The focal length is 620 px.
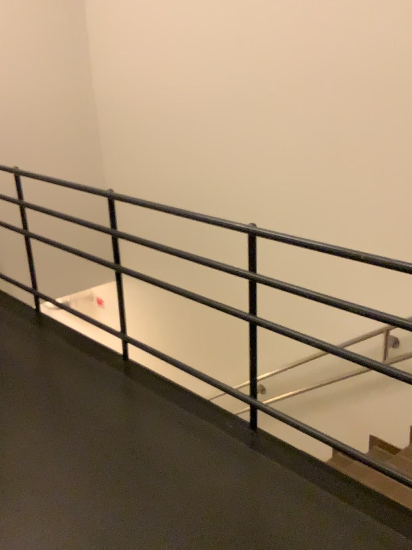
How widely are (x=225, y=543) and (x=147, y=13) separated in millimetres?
3493

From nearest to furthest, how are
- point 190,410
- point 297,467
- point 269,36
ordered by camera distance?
point 297,467, point 190,410, point 269,36

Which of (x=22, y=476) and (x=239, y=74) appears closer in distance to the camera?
(x=22, y=476)

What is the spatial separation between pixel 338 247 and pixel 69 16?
11.5 ft

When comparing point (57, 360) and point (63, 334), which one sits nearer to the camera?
point (57, 360)

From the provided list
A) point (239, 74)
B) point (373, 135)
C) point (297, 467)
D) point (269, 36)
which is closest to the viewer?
point (297, 467)

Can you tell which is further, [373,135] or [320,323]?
[320,323]

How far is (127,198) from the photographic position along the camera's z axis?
2851 millimetres

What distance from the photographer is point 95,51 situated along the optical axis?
478 centimetres

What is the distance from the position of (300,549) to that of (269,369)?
2.29 meters

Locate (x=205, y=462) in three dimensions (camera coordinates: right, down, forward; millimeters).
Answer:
(-3, 730, 2397)

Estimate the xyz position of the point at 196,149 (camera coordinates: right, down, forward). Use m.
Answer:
(-0.06, -0.84, 4.22)

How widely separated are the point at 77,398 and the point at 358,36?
2227mm

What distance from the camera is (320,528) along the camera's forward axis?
202 centimetres

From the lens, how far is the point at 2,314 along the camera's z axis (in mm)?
3832

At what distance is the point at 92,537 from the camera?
2039mm

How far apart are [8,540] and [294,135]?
2535 millimetres

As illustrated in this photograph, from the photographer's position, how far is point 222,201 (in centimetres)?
414

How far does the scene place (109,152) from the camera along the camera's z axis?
5.01 m

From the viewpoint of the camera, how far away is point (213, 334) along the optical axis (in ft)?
15.7

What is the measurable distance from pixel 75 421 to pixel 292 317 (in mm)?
1621

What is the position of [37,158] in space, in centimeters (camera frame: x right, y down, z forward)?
(-127, -88, 475)

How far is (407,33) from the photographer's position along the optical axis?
289cm
